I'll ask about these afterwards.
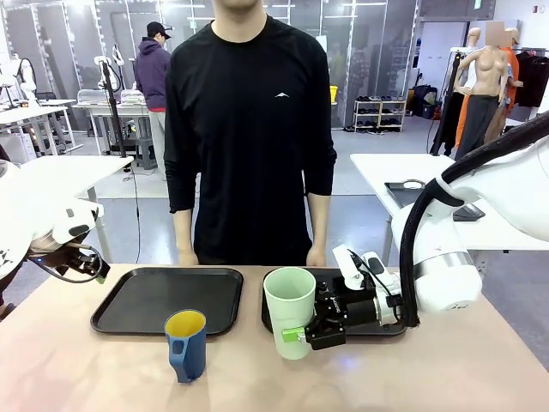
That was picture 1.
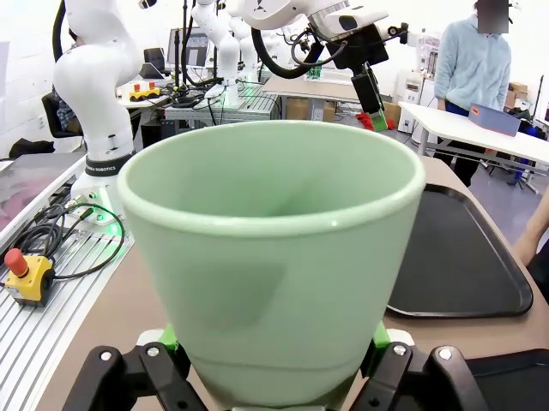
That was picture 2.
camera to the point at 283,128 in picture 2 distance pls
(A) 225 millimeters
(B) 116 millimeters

B

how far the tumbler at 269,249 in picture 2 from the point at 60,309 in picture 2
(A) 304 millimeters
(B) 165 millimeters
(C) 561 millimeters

C

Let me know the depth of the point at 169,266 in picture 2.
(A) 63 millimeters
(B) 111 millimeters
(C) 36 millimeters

A

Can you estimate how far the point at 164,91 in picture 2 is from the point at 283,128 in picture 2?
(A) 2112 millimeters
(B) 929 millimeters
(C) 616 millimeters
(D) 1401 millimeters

A

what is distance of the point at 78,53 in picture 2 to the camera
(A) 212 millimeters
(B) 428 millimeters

B

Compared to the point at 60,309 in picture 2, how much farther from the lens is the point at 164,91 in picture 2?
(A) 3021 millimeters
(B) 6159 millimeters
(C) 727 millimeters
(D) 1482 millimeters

D

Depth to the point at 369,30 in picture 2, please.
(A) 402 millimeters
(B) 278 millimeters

A

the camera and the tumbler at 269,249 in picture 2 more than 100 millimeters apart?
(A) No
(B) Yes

A

